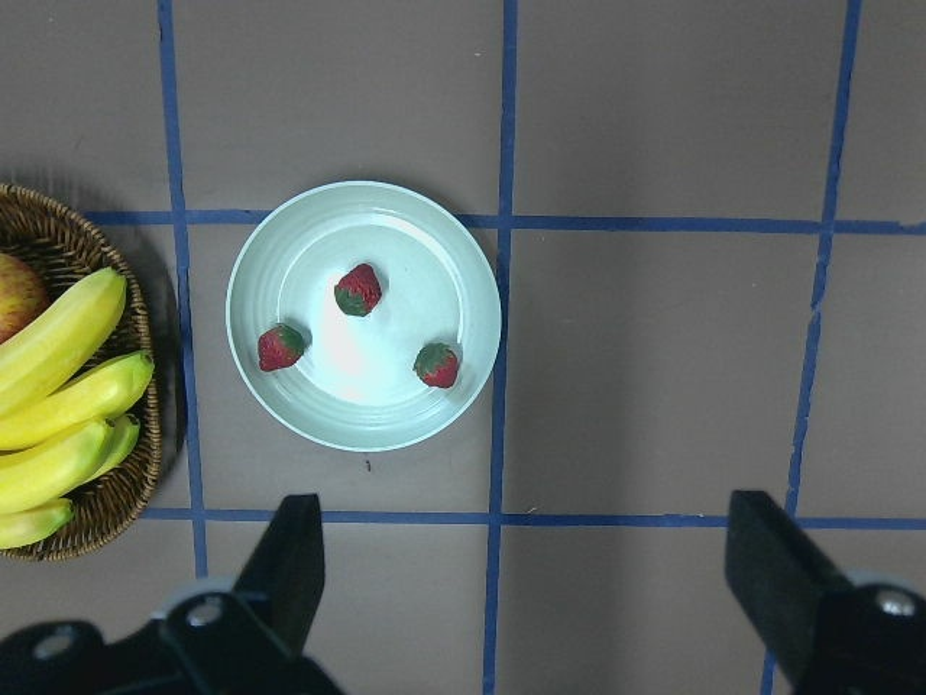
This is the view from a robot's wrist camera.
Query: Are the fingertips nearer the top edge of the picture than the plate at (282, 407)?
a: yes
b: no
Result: b
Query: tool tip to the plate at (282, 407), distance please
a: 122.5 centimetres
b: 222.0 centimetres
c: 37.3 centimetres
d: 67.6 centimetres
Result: c
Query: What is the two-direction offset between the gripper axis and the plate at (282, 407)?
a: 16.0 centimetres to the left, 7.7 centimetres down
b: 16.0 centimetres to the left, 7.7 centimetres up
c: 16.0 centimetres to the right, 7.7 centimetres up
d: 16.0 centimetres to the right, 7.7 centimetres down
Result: a
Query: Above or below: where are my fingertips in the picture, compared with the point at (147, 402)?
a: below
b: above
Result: a
